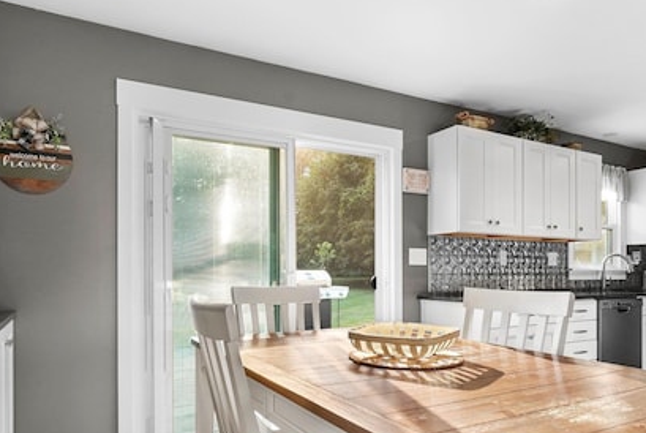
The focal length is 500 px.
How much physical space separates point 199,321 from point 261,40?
2203mm

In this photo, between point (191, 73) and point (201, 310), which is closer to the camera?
point (201, 310)

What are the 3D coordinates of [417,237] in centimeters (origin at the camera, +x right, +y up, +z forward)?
(75, -18, 391)

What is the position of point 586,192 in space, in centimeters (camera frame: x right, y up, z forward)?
(241, 21, 457)

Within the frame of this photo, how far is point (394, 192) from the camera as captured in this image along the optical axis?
3.78 m

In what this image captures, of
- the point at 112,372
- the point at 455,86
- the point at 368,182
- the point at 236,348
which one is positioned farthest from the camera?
the point at 368,182

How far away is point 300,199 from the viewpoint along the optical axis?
469 centimetres

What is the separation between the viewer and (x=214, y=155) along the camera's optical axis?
3.16 m

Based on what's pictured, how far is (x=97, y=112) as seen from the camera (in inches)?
109

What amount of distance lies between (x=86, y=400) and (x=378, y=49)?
2643 millimetres

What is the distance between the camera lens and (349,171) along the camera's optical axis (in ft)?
16.1

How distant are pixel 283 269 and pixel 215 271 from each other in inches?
17.6

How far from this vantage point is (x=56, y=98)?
2.69 m

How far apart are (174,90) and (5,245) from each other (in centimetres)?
124

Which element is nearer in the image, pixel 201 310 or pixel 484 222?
pixel 201 310

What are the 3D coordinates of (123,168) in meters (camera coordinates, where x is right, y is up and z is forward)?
(-1.10, 0.26, 2.78)

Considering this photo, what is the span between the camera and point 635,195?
17.6 feet

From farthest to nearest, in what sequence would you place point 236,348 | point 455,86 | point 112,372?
1. point 455,86
2. point 112,372
3. point 236,348

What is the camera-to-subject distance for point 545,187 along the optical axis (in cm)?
427

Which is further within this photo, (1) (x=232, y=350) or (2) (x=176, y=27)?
(2) (x=176, y=27)

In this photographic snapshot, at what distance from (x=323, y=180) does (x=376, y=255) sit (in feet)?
4.24

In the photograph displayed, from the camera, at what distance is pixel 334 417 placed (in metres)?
1.02

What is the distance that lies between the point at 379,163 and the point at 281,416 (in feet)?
9.00
